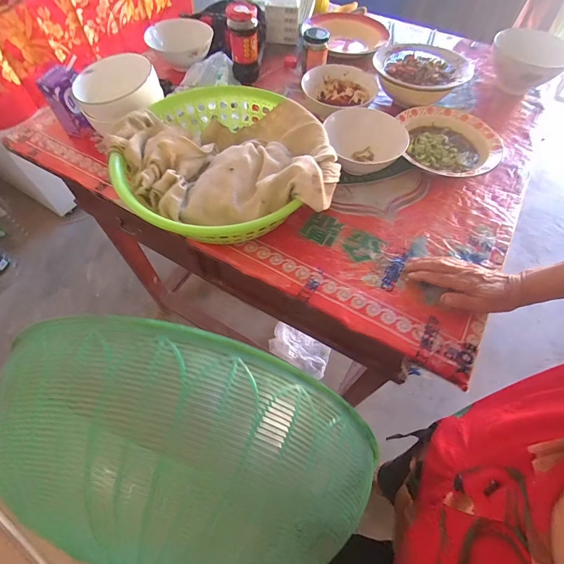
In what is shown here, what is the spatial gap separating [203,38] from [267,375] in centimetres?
83.6

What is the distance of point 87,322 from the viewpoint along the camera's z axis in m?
0.335

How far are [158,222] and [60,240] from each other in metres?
1.486

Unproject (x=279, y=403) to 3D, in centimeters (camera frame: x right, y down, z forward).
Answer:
(-0.3, 12.3, 32.7)

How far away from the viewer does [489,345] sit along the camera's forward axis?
1.377m

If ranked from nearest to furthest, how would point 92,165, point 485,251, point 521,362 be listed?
point 485,251, point 92,165, point 521,362

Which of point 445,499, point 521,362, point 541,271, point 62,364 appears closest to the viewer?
point 445,499

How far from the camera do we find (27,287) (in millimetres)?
1447

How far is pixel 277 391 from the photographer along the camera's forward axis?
1.090 feet

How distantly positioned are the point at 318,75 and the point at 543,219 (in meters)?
1.629

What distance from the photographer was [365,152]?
2.071 ft

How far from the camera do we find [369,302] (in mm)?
482

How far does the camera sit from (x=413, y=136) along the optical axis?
0.649 meters

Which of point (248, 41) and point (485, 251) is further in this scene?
point (248, 41)

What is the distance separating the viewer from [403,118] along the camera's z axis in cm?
65.6

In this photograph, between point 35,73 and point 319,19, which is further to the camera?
point 35,73

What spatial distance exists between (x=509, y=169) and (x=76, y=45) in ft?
5.390

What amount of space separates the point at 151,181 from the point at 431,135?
0.544 m

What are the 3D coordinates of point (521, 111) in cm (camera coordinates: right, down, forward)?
(54.1, -38.4, 72.7)

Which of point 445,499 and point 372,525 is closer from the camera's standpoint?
point 445,499

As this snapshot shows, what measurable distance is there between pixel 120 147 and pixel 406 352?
51.9cm

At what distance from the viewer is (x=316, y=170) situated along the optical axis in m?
0.433

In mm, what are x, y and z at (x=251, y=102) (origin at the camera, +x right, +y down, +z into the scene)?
(-55, -324, 582)
